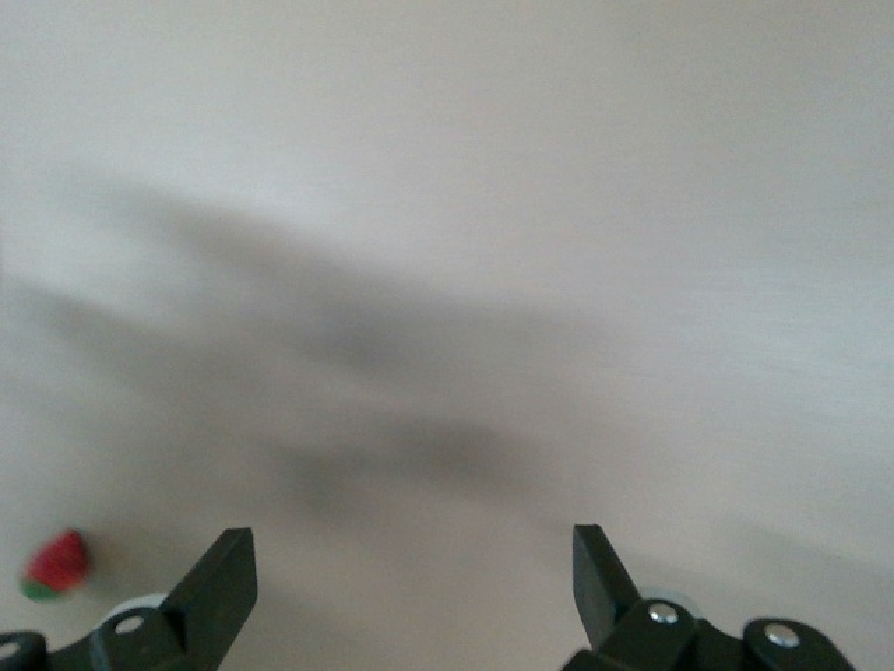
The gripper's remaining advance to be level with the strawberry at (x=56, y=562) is 15 cm.
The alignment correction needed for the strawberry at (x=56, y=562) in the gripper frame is 22 cm to the left and 9 cm down.
